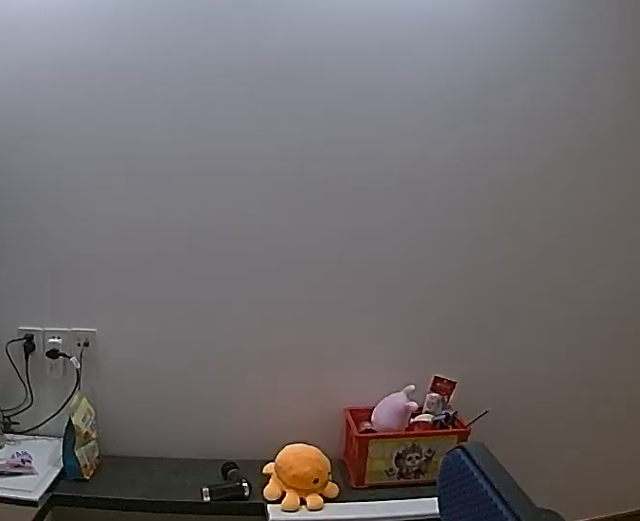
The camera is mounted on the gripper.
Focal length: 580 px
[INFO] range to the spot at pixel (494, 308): 1.71 meters
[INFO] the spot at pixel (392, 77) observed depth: 1.63 meters
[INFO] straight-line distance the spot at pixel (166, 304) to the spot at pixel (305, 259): 0.41 meters
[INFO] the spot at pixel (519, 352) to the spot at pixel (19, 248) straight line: 1.53 meters
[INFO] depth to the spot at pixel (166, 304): 1.58 meters
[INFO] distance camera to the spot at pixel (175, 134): 1.56 meters
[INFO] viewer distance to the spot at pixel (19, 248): 1.52 meters
